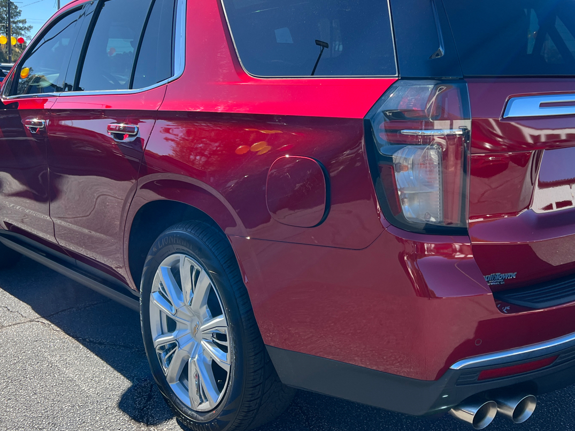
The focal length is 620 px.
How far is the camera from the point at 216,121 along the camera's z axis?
2.35 meters

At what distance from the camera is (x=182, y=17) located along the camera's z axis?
2.73 metres

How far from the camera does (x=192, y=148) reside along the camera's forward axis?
95.8 inches

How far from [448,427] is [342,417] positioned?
456mm

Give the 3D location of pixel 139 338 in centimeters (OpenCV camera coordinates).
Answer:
(-85, 70, 368)

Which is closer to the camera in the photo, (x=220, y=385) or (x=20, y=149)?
(x=220, y=385)

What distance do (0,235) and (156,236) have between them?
2.03m

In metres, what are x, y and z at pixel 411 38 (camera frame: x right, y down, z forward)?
(0.38, -0.54, 1.84)

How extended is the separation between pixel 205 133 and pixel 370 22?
0.80m

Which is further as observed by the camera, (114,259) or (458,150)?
(114,259)

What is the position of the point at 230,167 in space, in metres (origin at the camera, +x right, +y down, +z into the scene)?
(-0.20, -0.17, 2.25)

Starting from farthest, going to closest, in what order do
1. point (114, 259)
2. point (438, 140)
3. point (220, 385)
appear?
point (114, 259), point (220, 385), point (438, 140)

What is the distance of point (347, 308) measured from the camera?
76.5 inches

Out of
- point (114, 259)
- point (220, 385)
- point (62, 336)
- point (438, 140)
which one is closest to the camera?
point (438, 140)

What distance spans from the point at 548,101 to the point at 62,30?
3004 millimetres

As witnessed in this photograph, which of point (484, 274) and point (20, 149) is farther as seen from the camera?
point (20, 149)

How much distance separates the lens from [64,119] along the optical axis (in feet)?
11.0

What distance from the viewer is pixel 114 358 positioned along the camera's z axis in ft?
11.2

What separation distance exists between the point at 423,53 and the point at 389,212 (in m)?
0.48

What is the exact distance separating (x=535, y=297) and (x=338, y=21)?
3.64 feet

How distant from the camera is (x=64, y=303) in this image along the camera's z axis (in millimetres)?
4263

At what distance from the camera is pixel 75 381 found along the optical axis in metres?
3.15

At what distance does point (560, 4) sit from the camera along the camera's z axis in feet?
7.43
